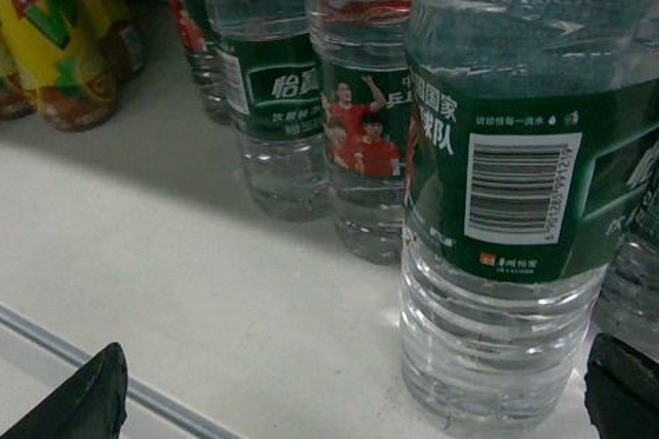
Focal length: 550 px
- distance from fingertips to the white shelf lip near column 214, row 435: 0.163 m
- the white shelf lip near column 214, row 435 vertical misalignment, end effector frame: down 0.128 m
